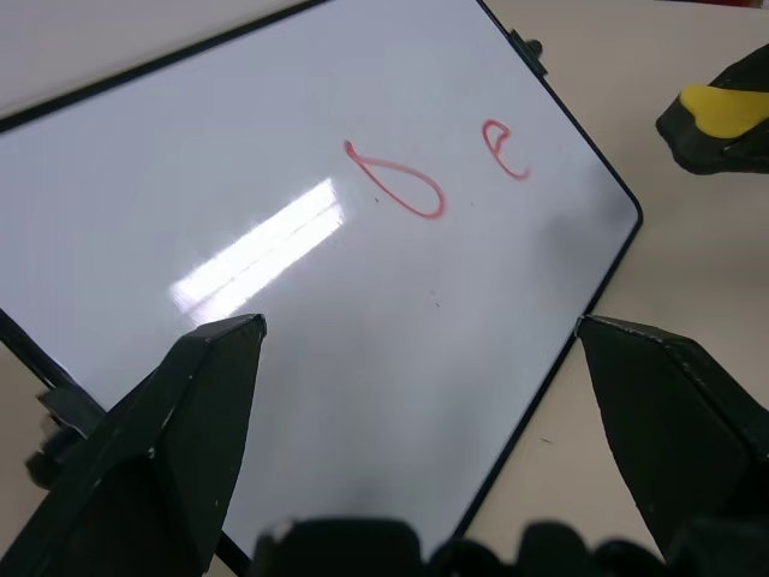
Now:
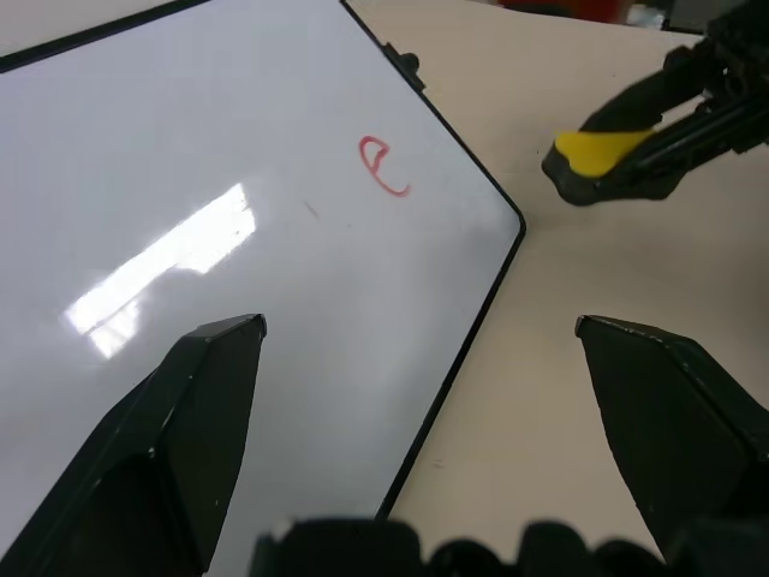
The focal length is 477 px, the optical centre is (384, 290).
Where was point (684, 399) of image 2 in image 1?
on the gripper
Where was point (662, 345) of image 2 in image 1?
on the gripper
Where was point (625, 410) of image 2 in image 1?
on the gripper
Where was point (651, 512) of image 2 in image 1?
on the gripper
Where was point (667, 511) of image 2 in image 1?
on the gripper
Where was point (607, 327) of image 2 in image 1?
on the gripper
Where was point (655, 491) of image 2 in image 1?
on the gripper
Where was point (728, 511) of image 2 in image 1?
on the gripper
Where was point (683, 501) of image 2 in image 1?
on the gripper
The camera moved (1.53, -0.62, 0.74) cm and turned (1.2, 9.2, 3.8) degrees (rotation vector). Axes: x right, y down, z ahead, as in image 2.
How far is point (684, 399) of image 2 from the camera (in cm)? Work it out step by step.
Same point in image 1: it moves with the camera, so can't triangulate
Depth ≈ 6.9 cm
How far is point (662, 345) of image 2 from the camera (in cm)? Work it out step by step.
Same point in image 1: it moves with the camera, so can't triangulate
Depth ≈ 7.5 cm
